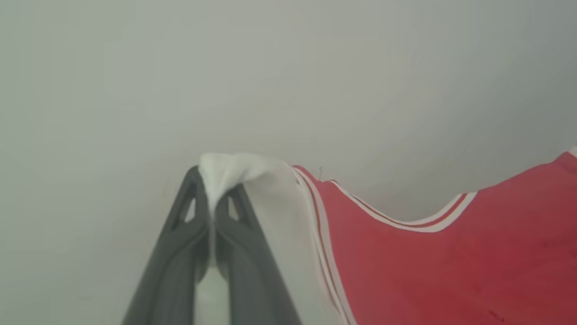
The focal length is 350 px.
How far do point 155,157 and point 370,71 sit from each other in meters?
0.220

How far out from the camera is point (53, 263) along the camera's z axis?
30.6 centimetres

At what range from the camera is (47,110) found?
25.8 centimetres

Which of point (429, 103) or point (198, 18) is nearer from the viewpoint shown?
point (198, 18)

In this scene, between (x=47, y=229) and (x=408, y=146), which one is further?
(x=408, y=146)

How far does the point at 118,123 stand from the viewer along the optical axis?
283mm

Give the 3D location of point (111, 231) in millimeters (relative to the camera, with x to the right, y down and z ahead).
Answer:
(-169, 67, 315)

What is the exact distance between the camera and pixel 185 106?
298mm

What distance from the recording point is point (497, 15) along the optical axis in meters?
0.407

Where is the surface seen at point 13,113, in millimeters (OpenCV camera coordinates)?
(-224, -40, 249)

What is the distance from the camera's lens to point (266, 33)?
0.302 m

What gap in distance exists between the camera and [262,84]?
1.038ft

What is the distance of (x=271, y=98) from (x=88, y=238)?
220 millimetres

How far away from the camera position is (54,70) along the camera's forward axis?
250 mm

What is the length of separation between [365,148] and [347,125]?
0.035 m

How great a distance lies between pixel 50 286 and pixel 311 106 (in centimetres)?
31.3

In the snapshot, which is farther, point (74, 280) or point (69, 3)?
point (74, 280)
